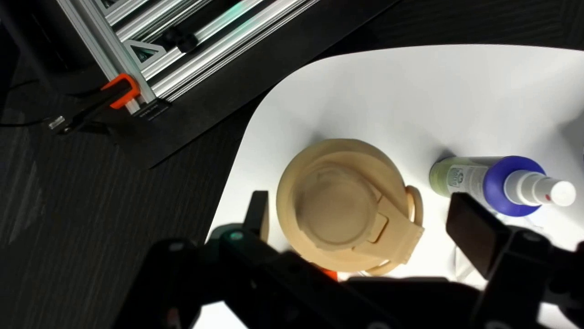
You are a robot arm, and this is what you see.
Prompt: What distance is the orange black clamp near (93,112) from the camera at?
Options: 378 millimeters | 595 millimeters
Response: 378 millimeters

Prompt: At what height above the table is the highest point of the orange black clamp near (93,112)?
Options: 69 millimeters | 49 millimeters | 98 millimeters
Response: 69 millimeters

